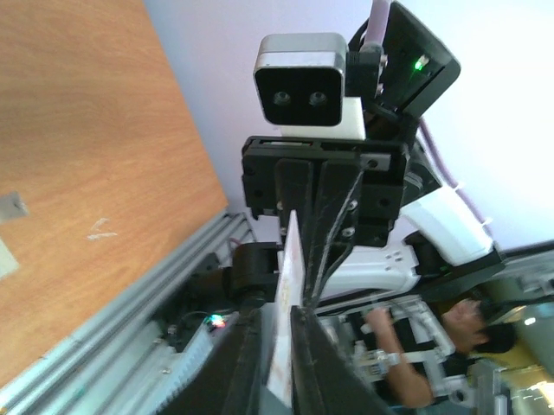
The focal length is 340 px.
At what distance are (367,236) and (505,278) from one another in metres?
0.670

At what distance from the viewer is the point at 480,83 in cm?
60.4

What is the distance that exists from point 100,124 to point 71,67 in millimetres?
79

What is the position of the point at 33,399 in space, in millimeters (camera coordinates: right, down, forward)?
(-204, 164, 284)

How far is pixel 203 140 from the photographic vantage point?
0.766 meters

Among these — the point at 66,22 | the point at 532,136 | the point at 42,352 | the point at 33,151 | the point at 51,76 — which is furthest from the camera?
the point at 532,136

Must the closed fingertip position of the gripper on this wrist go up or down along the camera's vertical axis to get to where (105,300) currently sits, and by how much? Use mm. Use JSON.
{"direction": "down", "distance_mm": 73}

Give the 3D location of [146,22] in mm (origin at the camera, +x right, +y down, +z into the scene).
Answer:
(-249, -357, 657)

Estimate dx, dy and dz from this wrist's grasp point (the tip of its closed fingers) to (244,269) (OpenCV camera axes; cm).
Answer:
(-4.1, 5.3, 36.5)

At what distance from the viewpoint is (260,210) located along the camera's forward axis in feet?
0.764

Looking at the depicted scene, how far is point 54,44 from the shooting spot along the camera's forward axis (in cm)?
41.9

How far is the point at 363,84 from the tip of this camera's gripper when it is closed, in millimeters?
118

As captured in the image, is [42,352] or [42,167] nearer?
[42,352]

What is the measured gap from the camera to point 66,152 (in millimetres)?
386

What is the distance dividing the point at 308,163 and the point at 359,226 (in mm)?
58

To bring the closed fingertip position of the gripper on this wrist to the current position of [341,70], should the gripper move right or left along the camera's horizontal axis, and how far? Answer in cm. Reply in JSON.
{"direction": "right", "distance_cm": 2.8}

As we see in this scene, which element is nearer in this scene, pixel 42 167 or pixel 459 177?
pixel 42 167

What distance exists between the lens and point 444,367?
733 millimetres

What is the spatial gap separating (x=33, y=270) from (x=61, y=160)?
12.9 cm

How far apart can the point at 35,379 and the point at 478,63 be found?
2.494 ft

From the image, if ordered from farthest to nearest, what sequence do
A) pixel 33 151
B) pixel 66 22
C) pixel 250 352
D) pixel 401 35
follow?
pixel 66 22
pixel 33 151
pixel 401 35
pixel 250 352

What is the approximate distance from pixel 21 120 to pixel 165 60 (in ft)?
1.299

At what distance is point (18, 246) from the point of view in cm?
30.6

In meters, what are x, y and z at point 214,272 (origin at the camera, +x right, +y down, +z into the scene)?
(-0.088, 0.100, 0.500)

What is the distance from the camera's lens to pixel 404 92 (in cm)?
24.4

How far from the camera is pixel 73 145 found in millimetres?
398

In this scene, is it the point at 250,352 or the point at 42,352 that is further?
the point at 42,352
